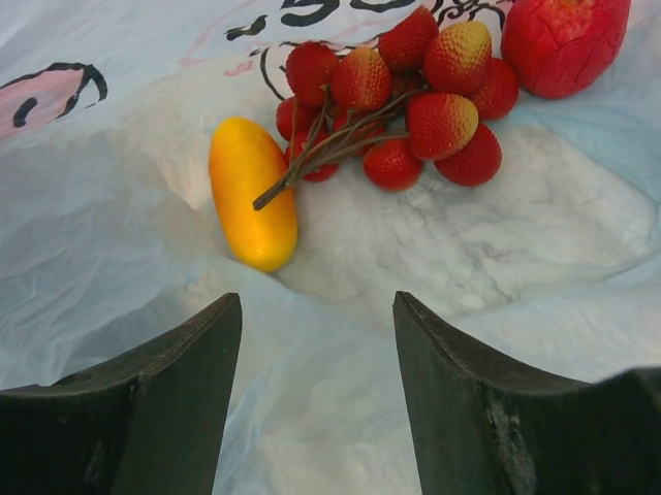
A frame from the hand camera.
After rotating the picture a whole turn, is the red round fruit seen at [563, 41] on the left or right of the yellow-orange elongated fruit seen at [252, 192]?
Right
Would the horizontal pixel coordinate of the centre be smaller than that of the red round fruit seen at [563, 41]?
Yes
